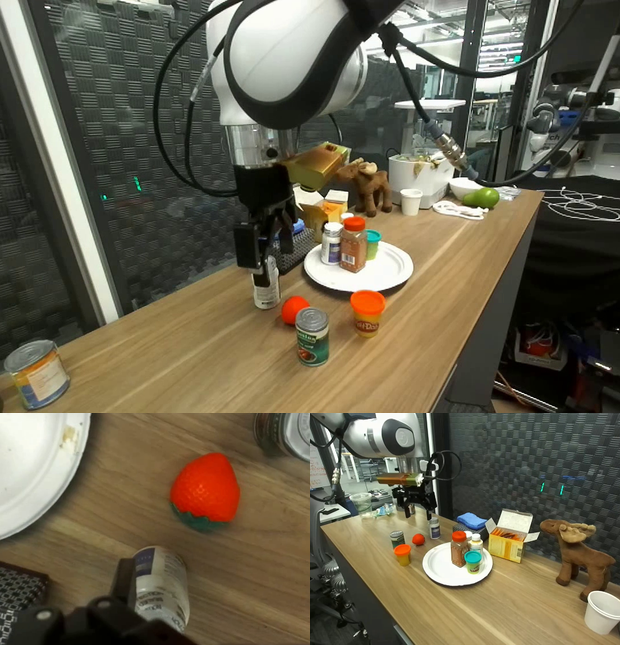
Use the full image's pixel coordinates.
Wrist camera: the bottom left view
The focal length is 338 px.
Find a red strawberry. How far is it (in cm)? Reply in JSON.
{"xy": [206, 487], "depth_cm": 20.7}
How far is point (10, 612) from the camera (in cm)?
21.1
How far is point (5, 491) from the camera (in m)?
0.247
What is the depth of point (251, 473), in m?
0.243
